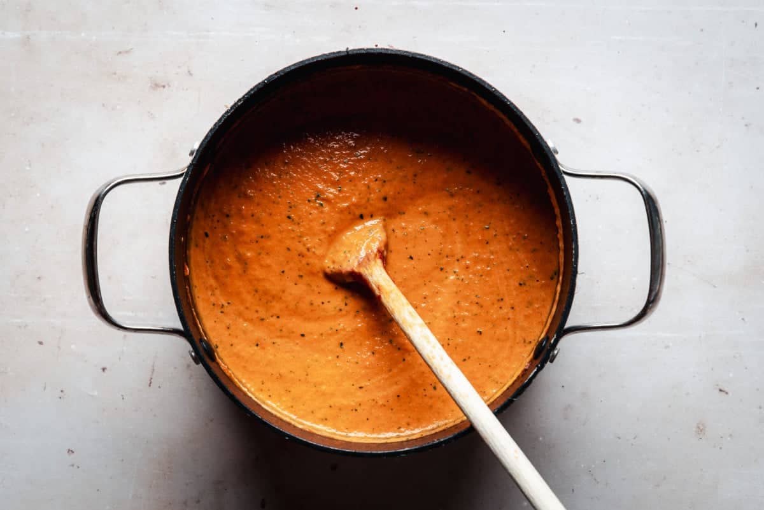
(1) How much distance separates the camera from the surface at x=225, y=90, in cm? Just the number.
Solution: 72.5
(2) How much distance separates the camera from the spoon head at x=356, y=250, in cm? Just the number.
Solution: 66.7
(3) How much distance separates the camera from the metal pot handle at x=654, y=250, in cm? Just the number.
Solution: 63.3
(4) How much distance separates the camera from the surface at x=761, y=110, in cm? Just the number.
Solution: 73.4
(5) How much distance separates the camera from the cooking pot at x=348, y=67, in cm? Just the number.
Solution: 67.1
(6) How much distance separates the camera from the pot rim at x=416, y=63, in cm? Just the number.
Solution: 65.2
